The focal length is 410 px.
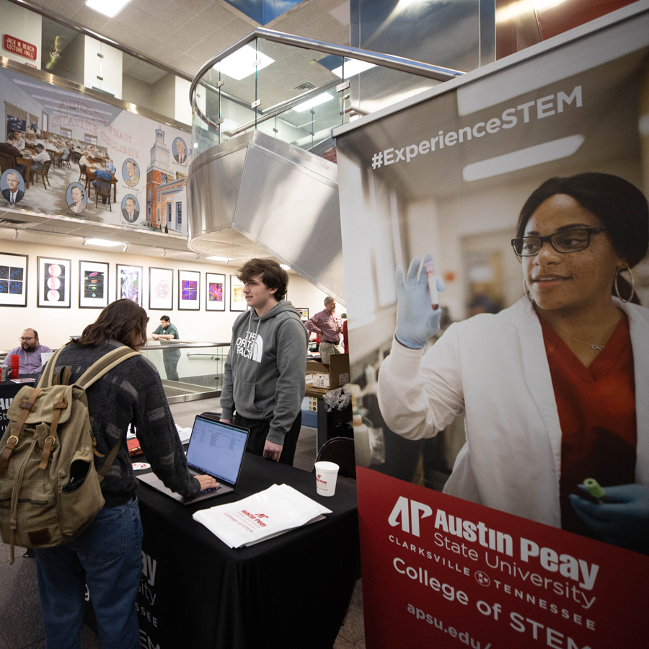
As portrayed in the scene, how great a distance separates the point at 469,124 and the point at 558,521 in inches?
39.2

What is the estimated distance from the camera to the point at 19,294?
865 centimetres

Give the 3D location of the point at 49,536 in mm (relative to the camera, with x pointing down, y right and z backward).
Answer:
(553, -717, -1062)

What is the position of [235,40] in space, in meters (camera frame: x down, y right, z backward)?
(-5.49, -1.72, -7.88)

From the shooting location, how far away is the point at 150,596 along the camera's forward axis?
4.83 ft

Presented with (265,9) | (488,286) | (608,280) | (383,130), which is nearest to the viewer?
(608,280)

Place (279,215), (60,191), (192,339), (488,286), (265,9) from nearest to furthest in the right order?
(488,286) < (279,215) < (265,9) < (60,191) < (192,339)

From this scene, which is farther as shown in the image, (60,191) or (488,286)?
(60,191)

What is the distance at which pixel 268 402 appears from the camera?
2053 mm

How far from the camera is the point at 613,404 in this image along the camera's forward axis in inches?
33.7

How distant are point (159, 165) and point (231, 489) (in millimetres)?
8276

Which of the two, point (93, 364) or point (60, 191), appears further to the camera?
point (60, 191)

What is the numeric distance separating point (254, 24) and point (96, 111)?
3.26 meters

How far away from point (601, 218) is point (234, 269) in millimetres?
12419

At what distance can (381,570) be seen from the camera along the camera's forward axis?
4.25 ft

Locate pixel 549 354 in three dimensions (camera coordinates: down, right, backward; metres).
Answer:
(0.07, 0.52, -0.95)

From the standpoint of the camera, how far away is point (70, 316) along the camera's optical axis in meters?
9.45

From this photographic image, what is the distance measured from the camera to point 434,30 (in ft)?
9.29

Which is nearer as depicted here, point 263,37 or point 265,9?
point 263,37

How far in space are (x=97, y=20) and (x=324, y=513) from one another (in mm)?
9573

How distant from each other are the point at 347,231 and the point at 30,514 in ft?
3.88

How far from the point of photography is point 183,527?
4.14ft

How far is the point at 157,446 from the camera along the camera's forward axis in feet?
4.18
